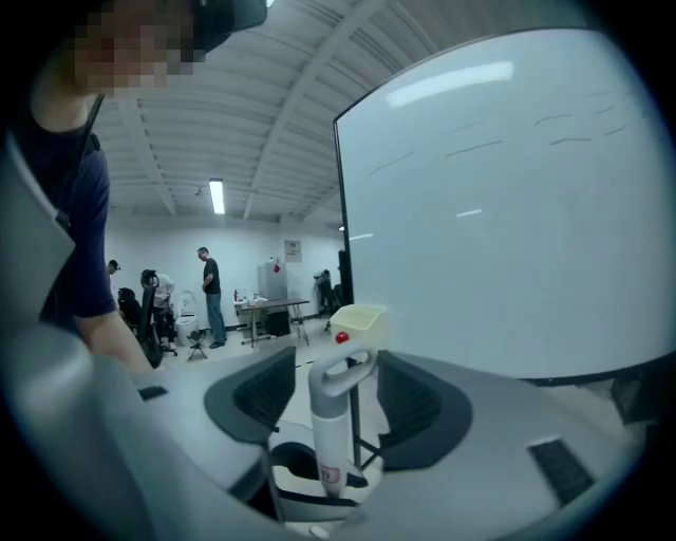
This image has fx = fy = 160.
Prompt: Distance of the spot at pixel x=287, y=201 relative to the spot at pixel x=468, y=237? [metres]
Response: Roughly 3.83 m in a straight line.

Prompt: Can you see whether the spot at pixel x=314, y=175 or the spot at pixel x=284, y=165 is farther from the camera?
Response: Looks like the spot at pixel x=314, y=175.

Prompt: Camera-wise, the spot at pixel x=468, y=237 or the spot at pixel x=320, y=279, which is closer?
Response: The spot at pixel x=468, y=237 is closest.

Prompt: How far does the camera sit from the spot at pixel x=287, y=201? [metres]
Response: It's roughly 3.49 m from the lens.

Prompt: is the spot at pixel x=260, y=247 closer than 9 m to the camera
Return a boolean.
Response: True

Prompt: Looking at this photo, what's the depth of the spot at pixel x=281, y=187? [metres]
Response: The spot at pixel x=281, y=187 sits about 2.91 m away.

Prompt: how far apart the spot at pixel x=314, y=175 and the spot at pixel x=320, y=279
[metres]
Response: 1.98 m or so.

Prompt: how far away is the spot at pixel x=284, y=165 from the spot at pixel x=260, y=247
[metres]
Response: Around 2.18 m, point to point.

